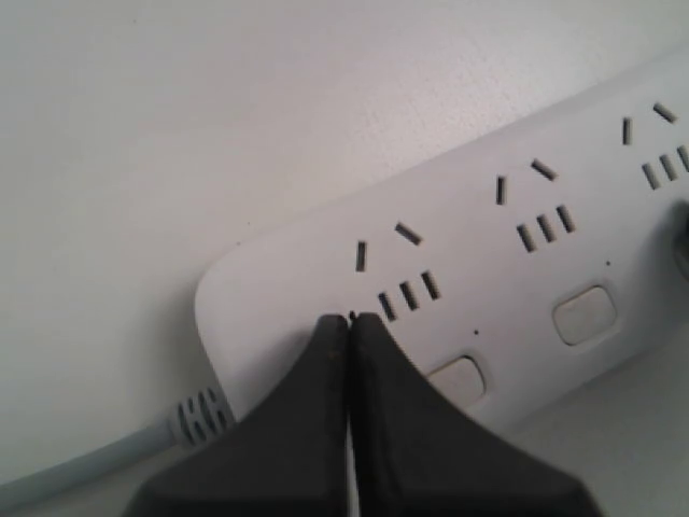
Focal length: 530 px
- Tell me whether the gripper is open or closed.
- The gripper looks closed, with its two fingers nearly touching.
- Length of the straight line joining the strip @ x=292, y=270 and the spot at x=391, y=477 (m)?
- 0.078 meters
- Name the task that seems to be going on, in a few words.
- Reaching toward a power strip
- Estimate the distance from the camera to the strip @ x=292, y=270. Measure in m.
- 0.131 meters
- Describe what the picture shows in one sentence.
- Dark gripper fingers hover over a white power strip with a grey cord, lying on a pale surface.
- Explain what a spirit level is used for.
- A spirit level is used to check whether a surface is perfectly horizontal or vertical.
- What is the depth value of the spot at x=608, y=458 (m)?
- 0.169 meters
